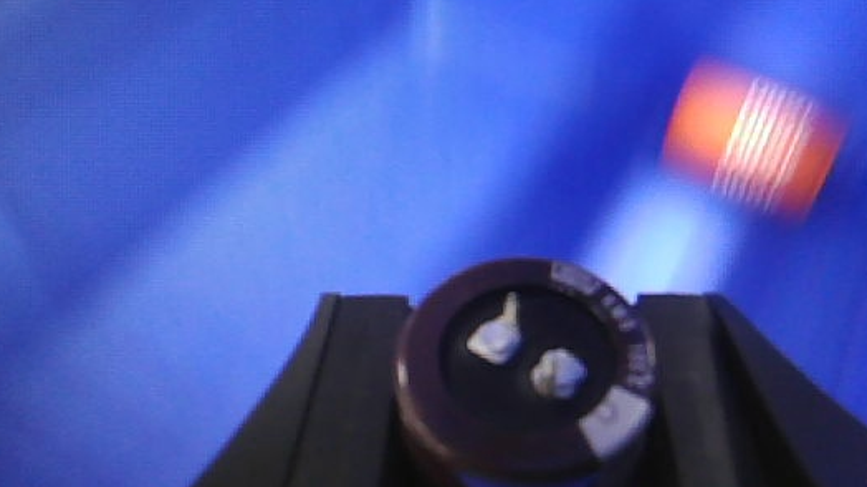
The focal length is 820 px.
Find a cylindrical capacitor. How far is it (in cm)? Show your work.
Location: (526, 358)
Edges: (399, 407), (651, 407)
Apparent size = 651 - 399 = 252 px
True size ≈ 2.5 cm
Depth = focal length · true size / apparent size = 820 · 2.5 / 252 = 8.1 cm
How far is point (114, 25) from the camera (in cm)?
28.5
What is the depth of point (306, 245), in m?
0.360
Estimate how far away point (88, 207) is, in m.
0.313
